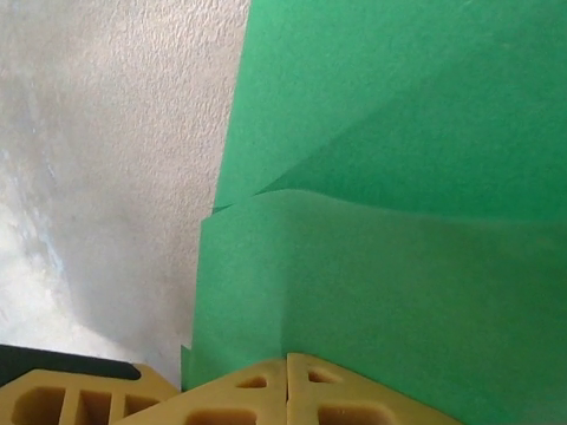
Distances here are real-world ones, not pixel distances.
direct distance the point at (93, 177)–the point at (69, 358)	4.8 centimetres
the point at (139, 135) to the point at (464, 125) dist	7.4 centimetres
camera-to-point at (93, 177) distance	12.7 centimetres
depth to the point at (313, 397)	7.3 centimetres
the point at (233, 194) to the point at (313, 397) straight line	3.7 centimetres
